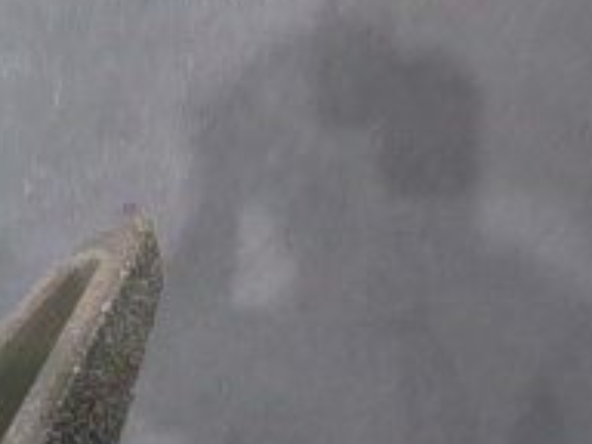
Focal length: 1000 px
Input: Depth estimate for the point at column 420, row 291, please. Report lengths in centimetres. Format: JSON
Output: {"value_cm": 23.1}
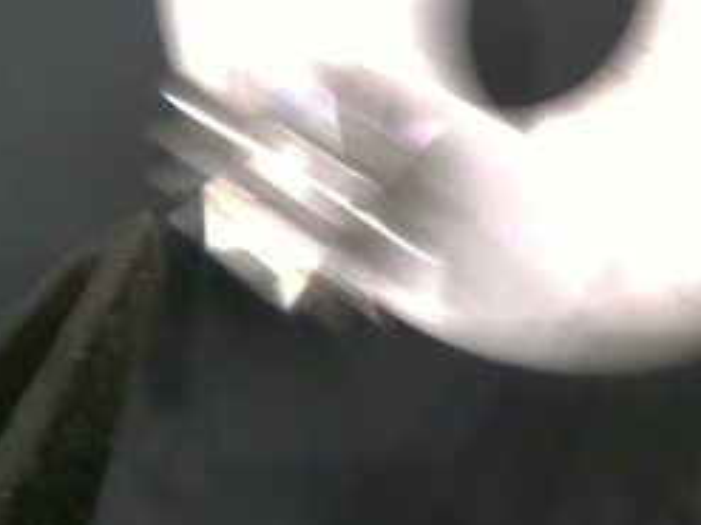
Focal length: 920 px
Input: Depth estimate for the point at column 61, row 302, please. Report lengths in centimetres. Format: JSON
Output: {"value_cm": 10.6}
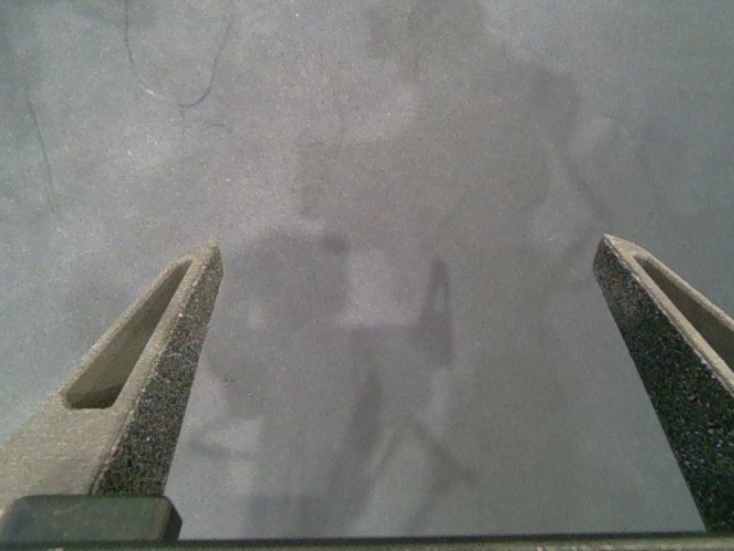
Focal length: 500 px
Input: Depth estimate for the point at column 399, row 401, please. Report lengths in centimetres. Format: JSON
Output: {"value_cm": 27.5}
